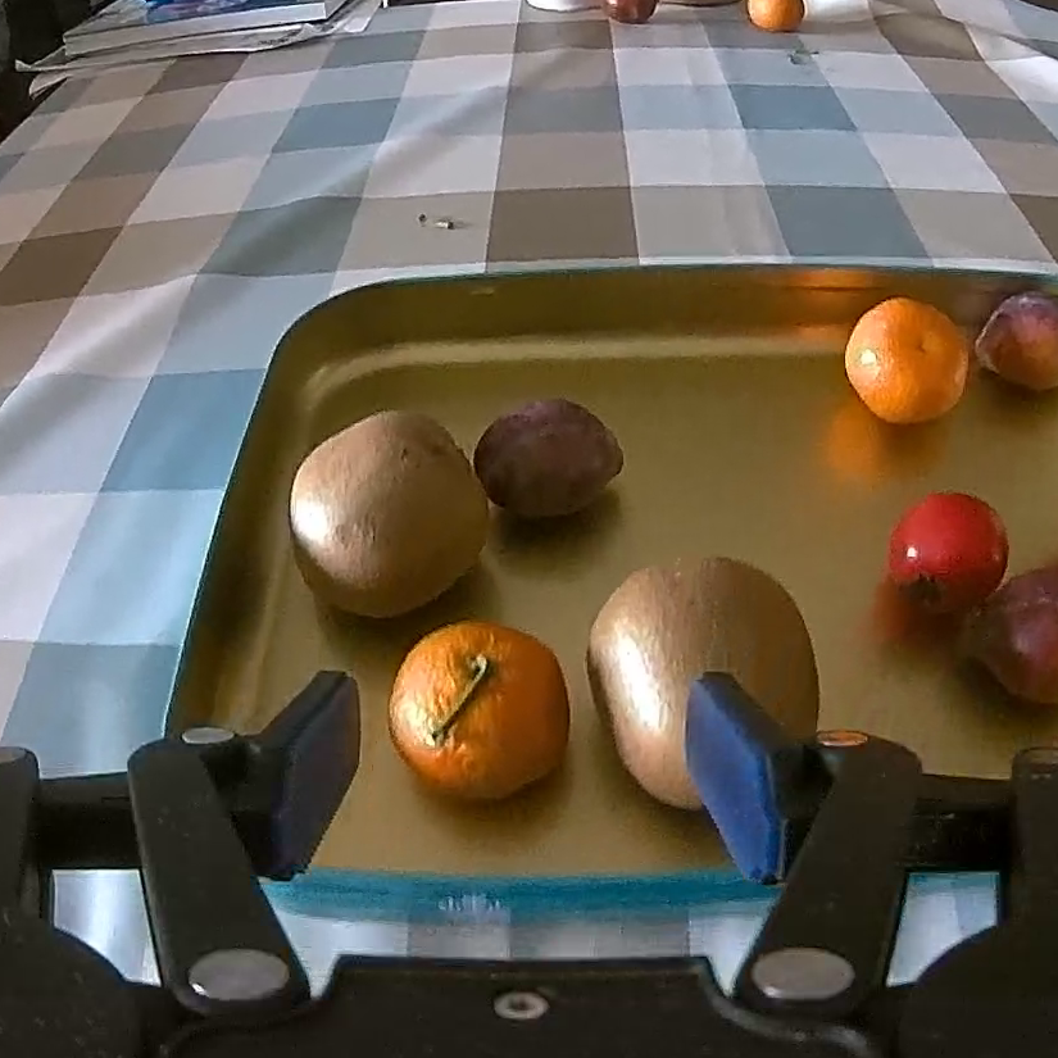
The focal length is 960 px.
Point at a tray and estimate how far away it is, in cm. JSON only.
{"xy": [755, 458], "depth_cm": 29.7}
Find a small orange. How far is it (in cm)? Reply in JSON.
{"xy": [477, 700], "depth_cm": 20.7}
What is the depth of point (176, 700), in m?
0.21
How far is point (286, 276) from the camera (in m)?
0.40
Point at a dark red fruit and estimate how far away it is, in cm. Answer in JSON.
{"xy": [948, 550], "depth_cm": 23.7}
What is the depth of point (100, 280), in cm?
41.1
